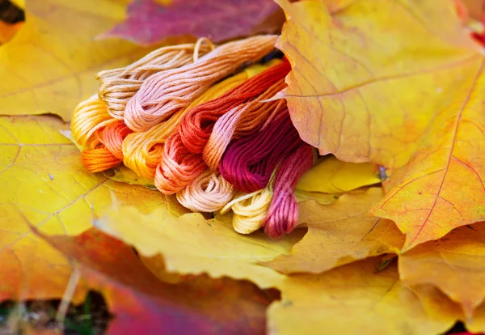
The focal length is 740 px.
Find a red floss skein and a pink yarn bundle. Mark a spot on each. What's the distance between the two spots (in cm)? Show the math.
Red floss skein: pixel (223, 104), depth: about 34.6 cm
Pink yarn bundle: pixel (286, 191), depth: about 33.5 cm
Offset across the image: about 4.9 cm
Depth offset = 34.6 - 33.5 = 1.1 cm
Straight-line distance = sqrt(offset across the image^2 + depth offset^2) = sqrt(4.9^2 + 1.1^2) = 5.0 cm
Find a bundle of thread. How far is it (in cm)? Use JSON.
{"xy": [202, 129], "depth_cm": 33.6}
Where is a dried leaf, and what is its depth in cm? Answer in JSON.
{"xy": [198, 244], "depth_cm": 30.3}
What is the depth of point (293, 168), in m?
0.348
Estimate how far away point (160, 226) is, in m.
0.295
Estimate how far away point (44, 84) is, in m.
0.377
